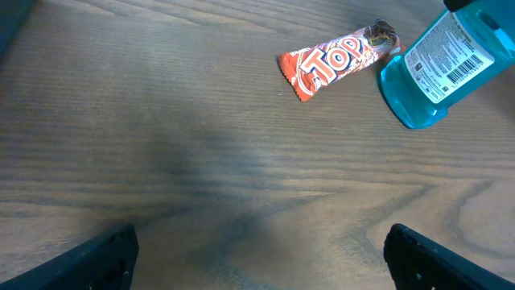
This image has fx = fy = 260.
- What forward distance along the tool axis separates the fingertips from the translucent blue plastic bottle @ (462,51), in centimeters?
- About 14.8 centimeters.
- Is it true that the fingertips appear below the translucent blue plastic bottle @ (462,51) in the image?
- Yes.
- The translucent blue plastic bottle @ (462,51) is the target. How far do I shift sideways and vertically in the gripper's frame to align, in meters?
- Go 0.163 meters right and 0.048 meters up.
